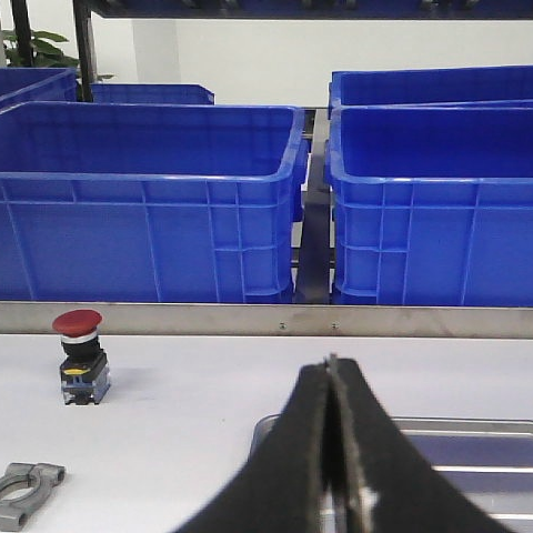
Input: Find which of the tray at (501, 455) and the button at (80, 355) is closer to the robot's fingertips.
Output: The tray.
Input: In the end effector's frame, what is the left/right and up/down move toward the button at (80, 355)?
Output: 20.8 cm left; 17.3 cm down.
